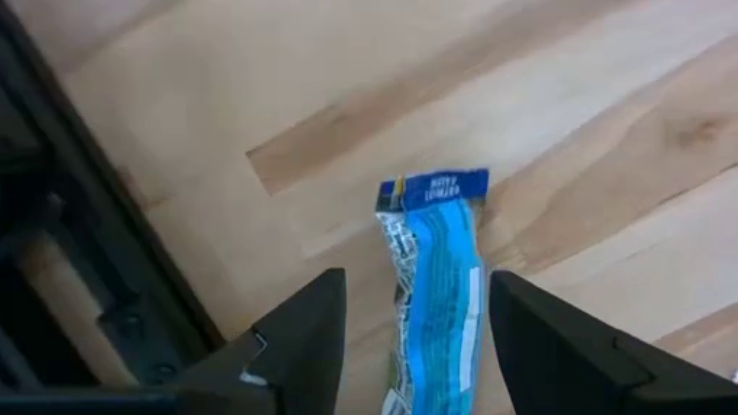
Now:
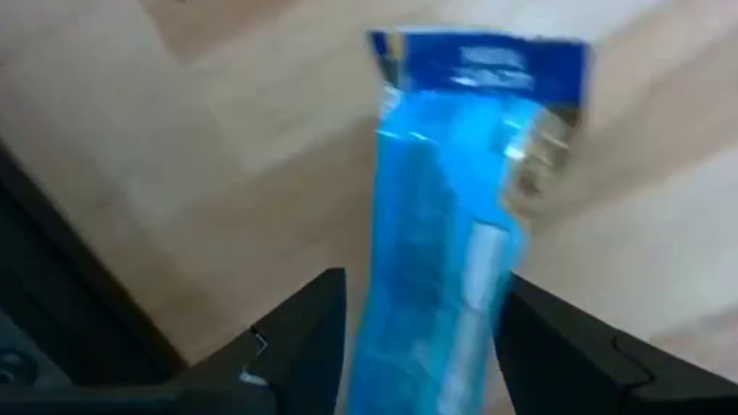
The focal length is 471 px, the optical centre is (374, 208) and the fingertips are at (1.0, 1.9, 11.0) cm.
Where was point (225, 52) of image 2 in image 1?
[293, 187]
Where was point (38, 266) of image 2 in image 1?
[182, 313]
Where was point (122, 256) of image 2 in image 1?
[221, 308]
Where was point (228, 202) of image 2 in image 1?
[292, 275]
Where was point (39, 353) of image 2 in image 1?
[181, 368]
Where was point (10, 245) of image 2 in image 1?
[170, 300]
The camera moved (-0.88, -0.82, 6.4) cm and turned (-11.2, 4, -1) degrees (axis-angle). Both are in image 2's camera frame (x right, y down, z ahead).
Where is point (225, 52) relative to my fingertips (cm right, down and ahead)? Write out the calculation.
Match in image 1: (293, 187)
Lens distortion: small
Corrected for the turn = (293, 187) rotated by (11.2, -4, 1) degrees = (257, 90)
Parallax in y = 90 - 52 = 38 px
Pixels from centre = 90 - 208 = -118 px
Depth = (focal length × move down - pixels from centre × move ahead) / parallax = (471 × (-0.82) - (-118) × 6.4) / 38 = (-386.22 - (-755.2)) / 38 = 368.98 / 38 = 9.7 cm
Right of the camera = (x - centre x) × depth / focal length = (225 - 374) × 9.7 / 471 = -3.1 cm
Down from the camera = (y - centre y) × depth / focal length = (52 - 208) × 9.7 / 471 = -3.2 cm
From the fingertips = (right, down, depth) - fingertips = (-3.1, -3.2, 9.7) - (1.0, 1.9, 11.0) = (-4.1, -5.1, -1.3) cm
Between the fingers? no
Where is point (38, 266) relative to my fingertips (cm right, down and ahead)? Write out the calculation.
Match in image 1: (182, 313)
Lens distortion: small
Corrected for the turn = (182, 313) rotated by (11.2, -4, 1) degrees = (146, 217)
Parallax in x = 146 - 38 = 108 px
Pixels from centre = 146 - 374 = -228 px
Depth = (focal length × move right - pixels from centre × move ahead) / parallax = (471 × (-0.88) - (-228) × 6.4) / 108 = (-414.48 - (-1459.2)) / 108 = 1044.72 / 108 = 9.7 cm
Right of the camera = (x - centre x) × depth / focal length = (38 - 374) × 9.7 / 471 = -6.9 cm
Down from the camera = (y - centre y) × depth / focal length = (266 - 208) × 9.7 / 471 = 1.2 cm
From the fingertips = (right, down, depth) - fingertips = (-6.9, 1.2, 9.7) - (1.0, 1.9, 11.0) = (-7.9, -0.7, -1.3) cm
Between the fingers? no
